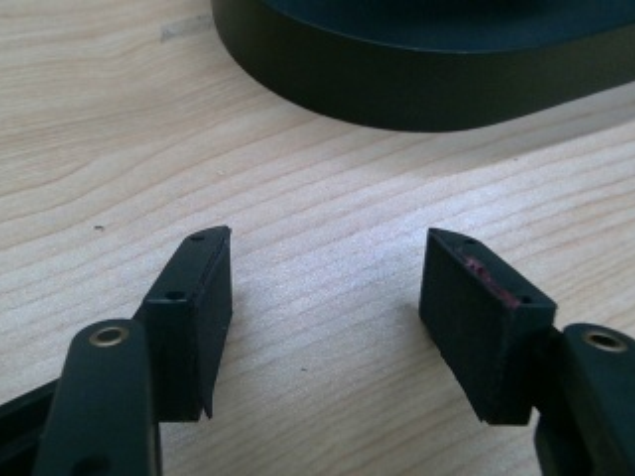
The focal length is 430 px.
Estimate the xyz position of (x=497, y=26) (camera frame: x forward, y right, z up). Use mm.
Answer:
(173, 70, 83)

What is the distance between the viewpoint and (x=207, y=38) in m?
0.162

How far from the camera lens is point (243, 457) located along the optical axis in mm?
91

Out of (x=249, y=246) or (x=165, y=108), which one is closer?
(x=249, y=246)

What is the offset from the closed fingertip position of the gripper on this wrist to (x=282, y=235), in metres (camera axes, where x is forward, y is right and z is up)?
(0.006, -0.011, 0.008)

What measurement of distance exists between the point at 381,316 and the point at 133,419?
0.234ft

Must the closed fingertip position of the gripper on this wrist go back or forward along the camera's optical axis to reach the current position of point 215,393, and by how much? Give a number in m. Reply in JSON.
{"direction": "back", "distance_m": 0.017}

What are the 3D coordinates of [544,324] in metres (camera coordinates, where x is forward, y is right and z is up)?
(0.067, 0.034, -0.013)

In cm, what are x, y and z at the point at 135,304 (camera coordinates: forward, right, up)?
(10.6, -4.6, -1.7)

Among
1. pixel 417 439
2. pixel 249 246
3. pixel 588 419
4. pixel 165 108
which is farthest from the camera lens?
pixel 165 108

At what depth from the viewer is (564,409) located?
64 mm

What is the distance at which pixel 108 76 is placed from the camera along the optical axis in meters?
0.148

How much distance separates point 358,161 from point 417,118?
2.3 centimetres

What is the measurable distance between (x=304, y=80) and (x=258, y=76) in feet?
0.072

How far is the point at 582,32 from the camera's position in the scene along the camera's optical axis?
12.5cm

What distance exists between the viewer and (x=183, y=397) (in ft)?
0.230

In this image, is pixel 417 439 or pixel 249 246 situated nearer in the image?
pixel 417 439

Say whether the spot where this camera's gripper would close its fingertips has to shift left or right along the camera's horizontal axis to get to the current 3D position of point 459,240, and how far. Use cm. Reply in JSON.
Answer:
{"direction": "right", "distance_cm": 2.7}

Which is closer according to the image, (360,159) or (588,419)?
(588,419)

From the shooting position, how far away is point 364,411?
0.098 meters

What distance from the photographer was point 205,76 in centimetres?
15.1

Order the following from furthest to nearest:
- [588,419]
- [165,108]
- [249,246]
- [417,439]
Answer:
1. [165,108]
2. [249,246]
3. [417,439]
4. [588,419]

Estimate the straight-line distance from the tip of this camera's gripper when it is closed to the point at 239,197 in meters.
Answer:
0.033

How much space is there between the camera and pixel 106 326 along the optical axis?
0.064 metres

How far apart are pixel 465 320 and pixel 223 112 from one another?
0.103 metres

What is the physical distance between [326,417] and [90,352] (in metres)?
0.056

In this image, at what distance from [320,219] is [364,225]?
1.2 centimetres
